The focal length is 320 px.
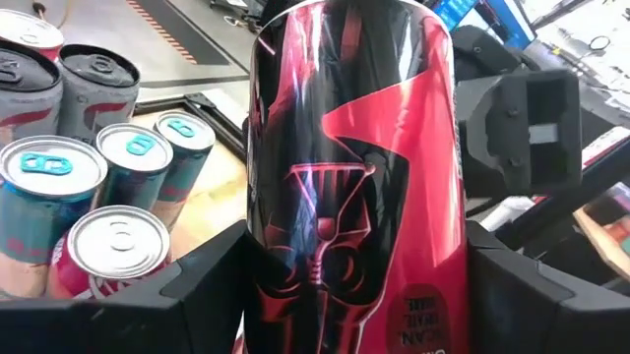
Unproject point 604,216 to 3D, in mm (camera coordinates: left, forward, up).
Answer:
(-1944, 2136, -249)

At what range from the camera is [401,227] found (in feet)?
0.24

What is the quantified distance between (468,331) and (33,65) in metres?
0.29

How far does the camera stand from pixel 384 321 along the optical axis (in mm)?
72

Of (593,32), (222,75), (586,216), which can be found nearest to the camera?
(586,216)

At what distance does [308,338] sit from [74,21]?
9.655ft

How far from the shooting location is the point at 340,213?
0.241 feet

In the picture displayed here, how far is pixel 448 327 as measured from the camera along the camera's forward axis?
76 millimetres

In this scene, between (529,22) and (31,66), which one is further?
(529,22)

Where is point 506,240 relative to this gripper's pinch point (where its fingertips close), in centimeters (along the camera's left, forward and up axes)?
(-32.8, 45.8, -8.9)

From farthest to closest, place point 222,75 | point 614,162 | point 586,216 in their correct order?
point 222,75, point 586,216, point 614,162

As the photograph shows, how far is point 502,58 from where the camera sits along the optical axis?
0.23 metres

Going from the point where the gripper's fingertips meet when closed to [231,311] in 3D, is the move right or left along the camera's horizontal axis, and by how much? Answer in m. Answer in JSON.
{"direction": "left", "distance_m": 0.031}

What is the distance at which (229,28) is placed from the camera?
3.65 m

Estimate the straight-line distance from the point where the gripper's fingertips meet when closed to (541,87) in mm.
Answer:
126

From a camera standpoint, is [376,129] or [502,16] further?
[502,16]

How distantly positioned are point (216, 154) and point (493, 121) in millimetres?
654

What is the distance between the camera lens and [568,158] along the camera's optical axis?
0.503 ft

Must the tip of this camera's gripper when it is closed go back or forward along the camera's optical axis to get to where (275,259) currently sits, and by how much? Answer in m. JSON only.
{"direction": "back", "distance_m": 0.031}

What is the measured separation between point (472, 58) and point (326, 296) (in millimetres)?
225

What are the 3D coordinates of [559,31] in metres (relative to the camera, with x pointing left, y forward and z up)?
(-3.062, 3.994, 1.878)

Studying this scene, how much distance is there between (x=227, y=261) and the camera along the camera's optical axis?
0.251ft

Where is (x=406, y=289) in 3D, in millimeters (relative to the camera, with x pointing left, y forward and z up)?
(-20, 73, -25)

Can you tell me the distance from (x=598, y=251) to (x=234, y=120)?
1974 mm

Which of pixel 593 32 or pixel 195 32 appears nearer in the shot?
pixel 195 32

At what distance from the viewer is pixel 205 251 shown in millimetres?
79

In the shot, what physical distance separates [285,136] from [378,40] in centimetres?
3.3
